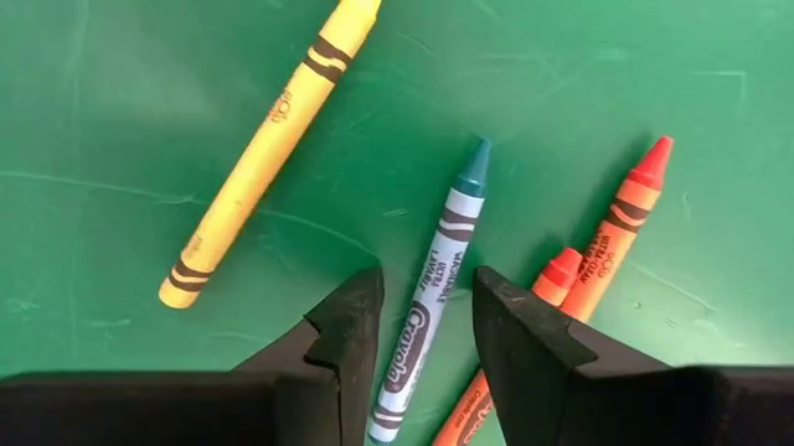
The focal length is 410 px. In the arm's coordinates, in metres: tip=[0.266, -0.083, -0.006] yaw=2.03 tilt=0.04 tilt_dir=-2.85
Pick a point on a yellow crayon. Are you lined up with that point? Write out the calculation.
Yellow crayon: at (268, 148)
Spot straight below the gripper: (431, 289)
Offset right in the picture ≈ -0.038 m
Offset up in the picture ≈ 0.039 m
Picture right, in the arm's axes = (cos(yaw), sin(yaw)) = (cos(2.03), sin(2.03)) = (-0.443, 0.896)
Picture up, in the arm's axes = (-sin(yaw), cos(yaw)) = (-0.896, -0.443)
Move = offset right * picture right + offset up * picture up = -0.038 * (-0.443, 0.896) + 0.039 * (-0.896, -0.443) = (-0.018, -0.051) m
New position = tip + move = (0.266, -0.083) + (-0.018, -0.051) = (0.248, -0.134) m
Distance to move = sqrt((-0.018)^2 + (-0.051)^2) = 0.054 m
Lined up (within 0.02 m)? 0.054 >= 0.02, so no
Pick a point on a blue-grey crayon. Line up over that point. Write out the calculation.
Blue-grey crayon: at (443, 253)
Spot straight below the gripper: (431, 289)
Offset right in the picture ≈ 0.003 m
Offset up in the picture ≈ 0.011 m
Picture right, in the arm's axes = (cos(yaw), sin(yaw)) = (cos(2.03), sin(2.03)) = (-0.443, 0.896)
Picture up, in the arm's axes = (-sin(yaw), cos(yaw)) = (-0.896, -0.443)
Move = offset right * picture right + offset up * picture up = 0.003 * (-0.443, 0.896) + 0.011 * (-0.896, -0.443) = (-0.011, -0.002) m
New position = tip + move = (0.266, -0.083) + (-0.011, -0.002) = (0.255, -0.085) m
Distance to move = sqrt((-0.011)^2 + (-0.002)^2) = 0.011 m
Already lined up (within 0.02 m)? 0.011 < 0.02, so yes
